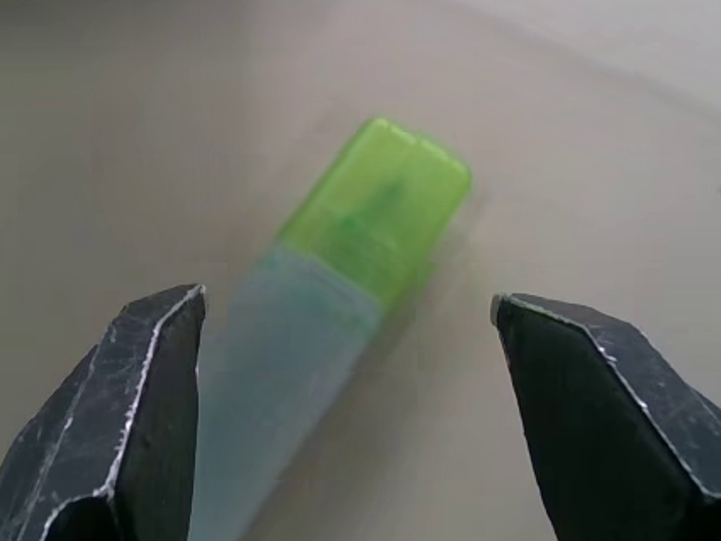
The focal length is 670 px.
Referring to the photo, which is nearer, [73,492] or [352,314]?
[73,492]

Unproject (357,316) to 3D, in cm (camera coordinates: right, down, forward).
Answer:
(-0.1, 0.9, 13.5)

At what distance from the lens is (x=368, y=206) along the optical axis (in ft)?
0.474

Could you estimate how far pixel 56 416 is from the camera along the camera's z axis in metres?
0.063

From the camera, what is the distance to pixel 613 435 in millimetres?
71

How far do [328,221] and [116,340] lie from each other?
0.076 meters

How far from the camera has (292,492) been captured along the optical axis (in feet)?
0.396

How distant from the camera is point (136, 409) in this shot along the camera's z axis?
6.3 centimetres

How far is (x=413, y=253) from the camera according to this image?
0.142 metres

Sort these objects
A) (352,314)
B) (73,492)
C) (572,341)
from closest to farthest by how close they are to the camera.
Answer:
(73,492), (572,341), (352,314)

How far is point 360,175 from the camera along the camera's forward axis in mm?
148

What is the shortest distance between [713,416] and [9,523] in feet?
0.215

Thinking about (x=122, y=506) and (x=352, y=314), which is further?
(x=352, y=314)

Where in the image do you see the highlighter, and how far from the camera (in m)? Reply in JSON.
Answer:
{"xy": [343, 253], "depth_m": 0.140}

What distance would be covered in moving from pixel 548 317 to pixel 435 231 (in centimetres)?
6.2

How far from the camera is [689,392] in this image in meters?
0.071

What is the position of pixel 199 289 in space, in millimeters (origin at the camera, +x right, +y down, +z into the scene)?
(-22, 2, 89)
